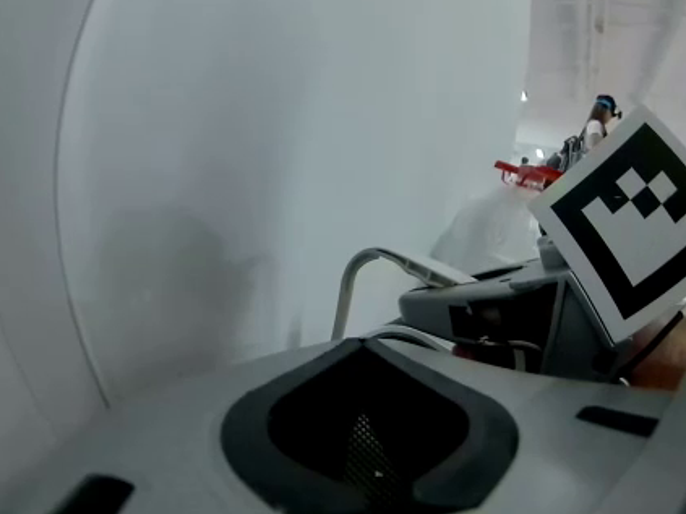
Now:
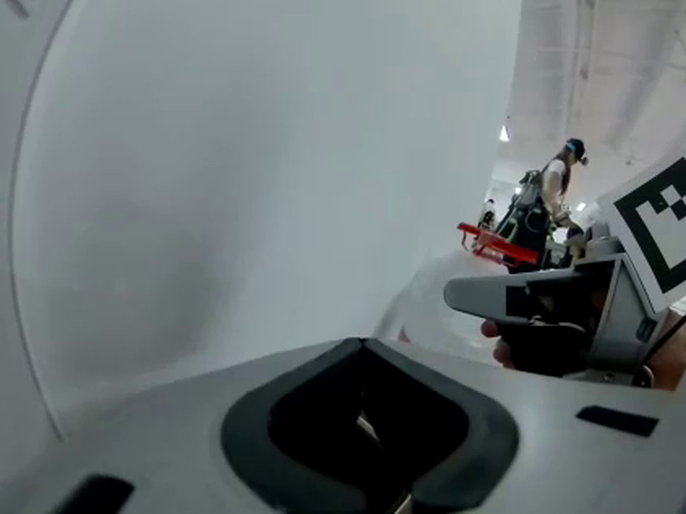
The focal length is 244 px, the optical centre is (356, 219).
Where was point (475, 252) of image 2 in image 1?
[517, 184]
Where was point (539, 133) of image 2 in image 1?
[559, 91]
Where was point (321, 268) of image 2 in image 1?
[374, 196]
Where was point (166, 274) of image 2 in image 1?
[229, 187]
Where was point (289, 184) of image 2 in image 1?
[344, 102]
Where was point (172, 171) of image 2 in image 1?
[238, 77]
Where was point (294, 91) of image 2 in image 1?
[343, 14]
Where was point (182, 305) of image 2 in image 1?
[245, 224]
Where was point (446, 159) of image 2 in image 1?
[478, 99]
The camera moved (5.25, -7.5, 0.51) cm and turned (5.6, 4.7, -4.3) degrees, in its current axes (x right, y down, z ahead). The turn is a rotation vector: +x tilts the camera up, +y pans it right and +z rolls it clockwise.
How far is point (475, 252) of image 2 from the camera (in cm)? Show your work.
Match in image 1: (517, 184)
Lens distortion: too large to triangulate
Depth ~ 50.0 cm
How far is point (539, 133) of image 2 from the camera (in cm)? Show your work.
Match in image 1: (559, 91)
Lens distortion: too large to triangulate
Depth ~ 448.2 cm
